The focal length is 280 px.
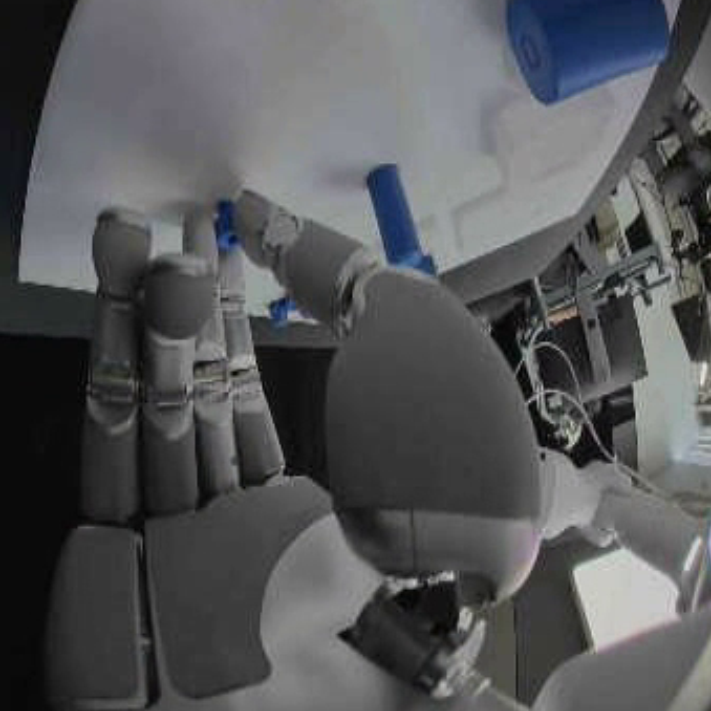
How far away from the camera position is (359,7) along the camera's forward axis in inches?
2.30

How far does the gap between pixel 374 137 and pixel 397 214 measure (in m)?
0.03

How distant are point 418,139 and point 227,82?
0.09m

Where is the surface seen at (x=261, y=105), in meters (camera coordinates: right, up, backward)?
(-0.030, 0.071, -0.079)

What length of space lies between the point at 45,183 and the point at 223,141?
0.08m

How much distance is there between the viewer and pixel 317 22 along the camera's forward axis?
0.06 meters

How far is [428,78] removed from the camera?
0.09 metres

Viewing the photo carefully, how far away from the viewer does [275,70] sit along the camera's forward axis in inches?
2.71

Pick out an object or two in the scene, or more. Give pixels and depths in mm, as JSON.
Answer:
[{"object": "small blue peg", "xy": [397, 217], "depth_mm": 123}]

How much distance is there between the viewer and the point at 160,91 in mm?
56

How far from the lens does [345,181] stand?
0.451 ft

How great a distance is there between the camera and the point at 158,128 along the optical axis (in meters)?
0.07

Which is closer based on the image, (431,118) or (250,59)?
(250,59)

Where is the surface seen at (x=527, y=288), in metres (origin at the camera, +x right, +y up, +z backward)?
(0.876, 0.241, -1.297)

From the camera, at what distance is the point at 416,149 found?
130 millimetres

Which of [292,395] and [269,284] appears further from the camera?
[292,395]

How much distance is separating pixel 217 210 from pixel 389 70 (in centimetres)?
9.6

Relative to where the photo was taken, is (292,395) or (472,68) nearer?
(472,68)
